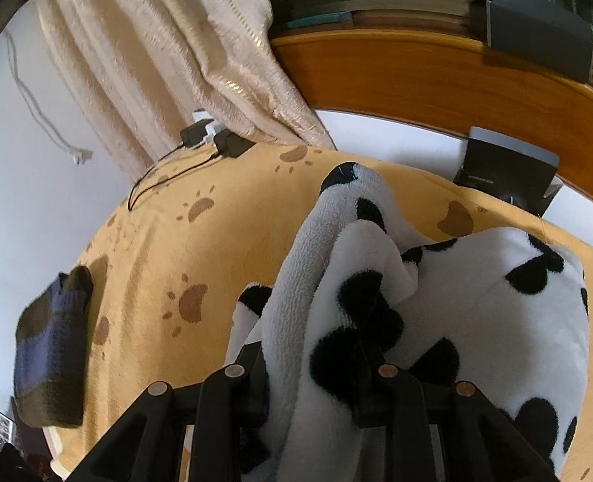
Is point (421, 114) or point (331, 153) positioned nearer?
point (421, 114)

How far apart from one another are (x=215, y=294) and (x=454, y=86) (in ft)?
1.039

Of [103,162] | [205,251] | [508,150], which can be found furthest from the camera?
[103,162]

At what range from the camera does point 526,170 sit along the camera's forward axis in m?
0.166

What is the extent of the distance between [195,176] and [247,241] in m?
0.204

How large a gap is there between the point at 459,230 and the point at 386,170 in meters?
0.114

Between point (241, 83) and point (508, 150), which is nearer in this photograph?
point (508, 150)

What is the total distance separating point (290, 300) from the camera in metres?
0.099

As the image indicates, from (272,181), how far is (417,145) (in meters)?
0.189

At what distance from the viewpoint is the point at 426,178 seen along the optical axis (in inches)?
10.13

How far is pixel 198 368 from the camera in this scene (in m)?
0.202

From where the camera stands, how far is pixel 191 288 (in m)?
0.260

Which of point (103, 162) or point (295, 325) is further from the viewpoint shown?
point (103, 162)

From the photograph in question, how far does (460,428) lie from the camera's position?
0.149 ft

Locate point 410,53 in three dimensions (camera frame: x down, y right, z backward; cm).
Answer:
(-18.4, 10.6, -18.1)

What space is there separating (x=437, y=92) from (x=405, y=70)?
0.127ft

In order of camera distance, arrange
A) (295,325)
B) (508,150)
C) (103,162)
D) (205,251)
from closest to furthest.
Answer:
(295,325) → (508,150) → (205,251) → (103,162)

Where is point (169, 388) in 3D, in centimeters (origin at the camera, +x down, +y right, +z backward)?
(4.8, -4.3, -6.7)

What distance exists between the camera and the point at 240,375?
0.074 metres

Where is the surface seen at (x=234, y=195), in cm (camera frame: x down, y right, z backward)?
(-6.1, -8.4, -33.5)

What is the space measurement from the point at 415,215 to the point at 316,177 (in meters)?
0.129

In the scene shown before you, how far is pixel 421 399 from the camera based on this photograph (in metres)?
0.058

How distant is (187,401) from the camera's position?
66 mm
